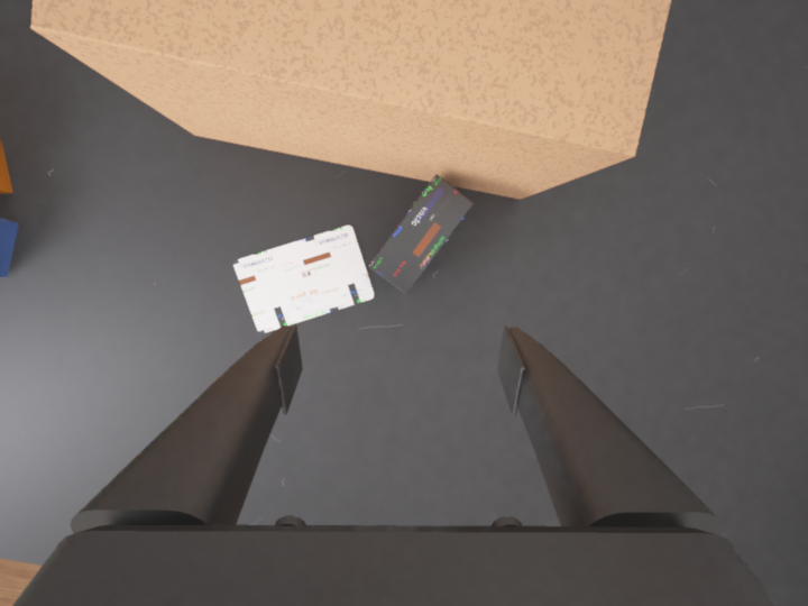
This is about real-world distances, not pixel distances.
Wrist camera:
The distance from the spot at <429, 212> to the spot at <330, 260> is 8.4 cm.
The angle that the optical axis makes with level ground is 82 deg.
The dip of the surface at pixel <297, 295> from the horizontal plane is 0 deg.
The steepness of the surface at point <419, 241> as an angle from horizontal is 0 deg.
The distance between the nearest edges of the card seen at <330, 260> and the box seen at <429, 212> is 0.3 cm.
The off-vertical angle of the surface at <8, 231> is 0 deg.
